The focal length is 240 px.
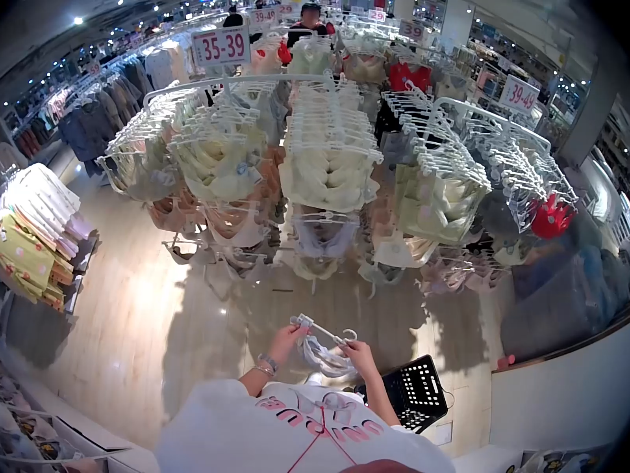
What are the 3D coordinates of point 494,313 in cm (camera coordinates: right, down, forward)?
(146.7, 59.3, 148.9)

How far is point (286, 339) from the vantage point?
58.5 cm

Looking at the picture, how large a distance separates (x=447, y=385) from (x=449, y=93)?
203.4cm

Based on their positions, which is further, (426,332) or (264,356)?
(426,332)

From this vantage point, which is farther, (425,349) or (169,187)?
(425,349)

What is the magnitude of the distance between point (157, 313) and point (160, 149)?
1240 mm

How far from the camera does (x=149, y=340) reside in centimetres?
129.1

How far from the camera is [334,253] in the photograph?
0.997m

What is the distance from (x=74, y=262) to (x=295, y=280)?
206.7 centimetres

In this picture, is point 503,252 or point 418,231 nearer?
point 418,231

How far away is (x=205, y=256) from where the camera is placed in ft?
4.197

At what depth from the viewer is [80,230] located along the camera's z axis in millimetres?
1328

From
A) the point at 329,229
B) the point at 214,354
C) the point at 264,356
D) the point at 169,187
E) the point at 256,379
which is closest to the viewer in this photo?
the point at 256,379

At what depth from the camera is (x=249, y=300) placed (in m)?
1.585

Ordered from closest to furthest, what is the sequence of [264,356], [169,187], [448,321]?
[264,356] → [169,187] → [448,321]

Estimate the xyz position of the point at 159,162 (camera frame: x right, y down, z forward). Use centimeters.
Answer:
(-59.1, -29.1, 76.0)

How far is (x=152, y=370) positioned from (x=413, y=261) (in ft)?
5.686

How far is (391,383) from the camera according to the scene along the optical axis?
48.14 inches

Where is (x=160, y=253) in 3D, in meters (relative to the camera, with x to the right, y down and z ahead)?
(-1.280, 0.129, 1.714)

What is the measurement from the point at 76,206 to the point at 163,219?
1.195m

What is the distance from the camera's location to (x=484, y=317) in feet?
4.918

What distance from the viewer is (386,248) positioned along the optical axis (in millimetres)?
1006

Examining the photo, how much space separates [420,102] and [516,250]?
0.885 m
